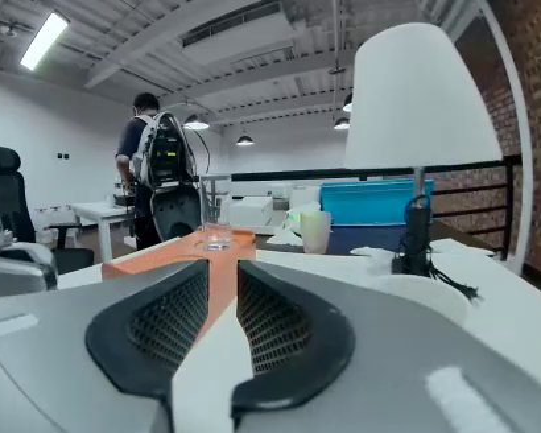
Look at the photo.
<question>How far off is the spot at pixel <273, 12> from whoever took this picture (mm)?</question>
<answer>1456 mm</answer>
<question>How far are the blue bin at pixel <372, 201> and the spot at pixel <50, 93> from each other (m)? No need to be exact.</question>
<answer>4.39 m</answer>
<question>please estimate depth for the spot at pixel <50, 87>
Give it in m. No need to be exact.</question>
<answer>1.52 m</answer>
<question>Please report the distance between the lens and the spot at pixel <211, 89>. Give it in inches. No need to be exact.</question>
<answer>132 in</answer>
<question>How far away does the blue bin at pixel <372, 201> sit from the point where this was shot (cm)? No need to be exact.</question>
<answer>72 cm</answer>
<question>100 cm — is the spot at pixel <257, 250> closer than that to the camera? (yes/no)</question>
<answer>yes</answer>
